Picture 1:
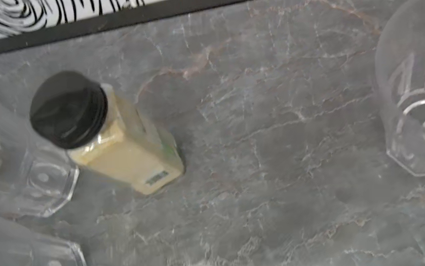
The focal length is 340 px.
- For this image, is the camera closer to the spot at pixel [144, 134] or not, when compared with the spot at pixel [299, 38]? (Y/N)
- Y
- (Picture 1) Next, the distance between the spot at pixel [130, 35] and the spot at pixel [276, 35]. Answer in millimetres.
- Looks like 150 mm.
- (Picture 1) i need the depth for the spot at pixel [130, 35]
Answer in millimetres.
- The depth is 380 mm.
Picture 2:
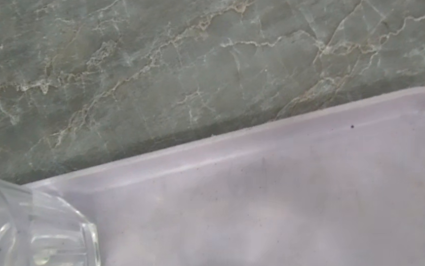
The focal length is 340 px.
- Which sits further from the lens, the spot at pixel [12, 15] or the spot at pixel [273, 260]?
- The spot at pixel [12, 15], it's more distant.
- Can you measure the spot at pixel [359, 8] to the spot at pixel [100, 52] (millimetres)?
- The distance is about 152 mm.
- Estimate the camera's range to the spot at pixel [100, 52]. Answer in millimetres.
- Roughly 230 mm.
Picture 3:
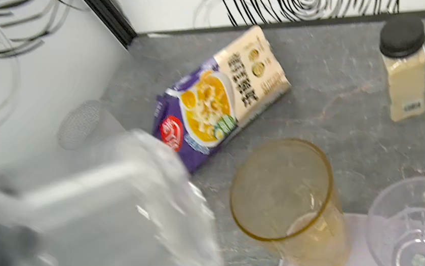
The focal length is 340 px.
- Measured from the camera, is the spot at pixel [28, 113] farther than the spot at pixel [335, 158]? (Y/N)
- Y
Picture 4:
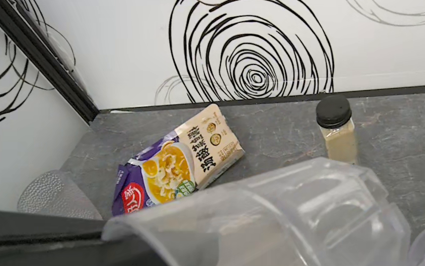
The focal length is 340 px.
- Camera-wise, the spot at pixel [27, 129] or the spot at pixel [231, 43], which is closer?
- Pretty sure it's the spot at pixel [231, 43].
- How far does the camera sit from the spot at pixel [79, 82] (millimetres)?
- It's roughly 879 mm from the lens.
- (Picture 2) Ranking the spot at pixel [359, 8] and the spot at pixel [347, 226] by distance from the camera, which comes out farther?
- It would be the spot at pixel [359, 8].
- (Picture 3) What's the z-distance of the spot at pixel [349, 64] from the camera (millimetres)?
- It's roughly 472 mm from the lens.
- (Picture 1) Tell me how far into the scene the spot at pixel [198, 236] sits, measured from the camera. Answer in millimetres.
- Close to 273 mm.
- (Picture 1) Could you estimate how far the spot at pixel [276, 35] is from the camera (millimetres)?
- 312 mm.
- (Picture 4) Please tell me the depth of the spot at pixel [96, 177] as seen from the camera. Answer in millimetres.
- The spot at pixel [96, 177] sits about 689 mm away.
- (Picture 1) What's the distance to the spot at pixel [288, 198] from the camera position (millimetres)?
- The spot at pixel [288, 198] sits about 254 mm away.
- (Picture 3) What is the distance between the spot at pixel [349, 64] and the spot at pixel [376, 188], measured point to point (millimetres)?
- Close to 190 mm.
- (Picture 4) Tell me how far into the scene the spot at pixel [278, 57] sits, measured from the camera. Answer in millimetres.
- Roughly 624 mm.
